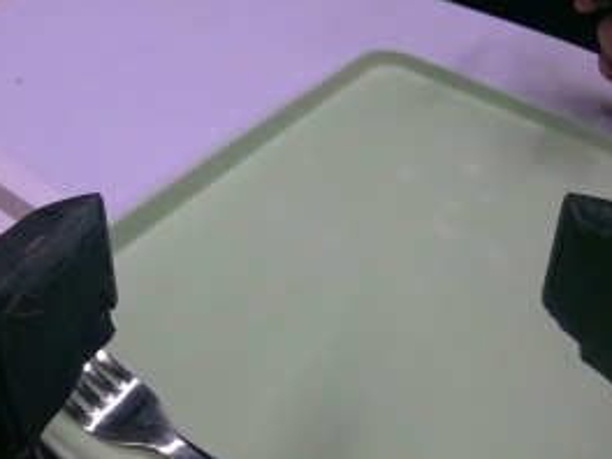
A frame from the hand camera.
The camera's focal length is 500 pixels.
What's the camera depth reading for the tray at (x=404, y=309), in cm? A rough figure will do. Write numbers in words. Twenty-three centimetres.
Distance of the spot at (x=91, y=184) from the lens, in cm? A rough figure will do. Write numbers in words. Twenty-six centimetres.
The spot at (x=571, y=244) or the fork at (x=137, y=418): which one is nearer the camera? The spot at (x=571, y=244).
Which is closer to the camera if you compare the spot at (x=295, y=177) and the spot at (x=413, y=12)? The spot at (x=295, y=177).
As seen in the photo, which lies farther from the camera: the spot at (x=534, y=281) or the spot at (x=93, y=293)? The spot at (x=534, y=281).
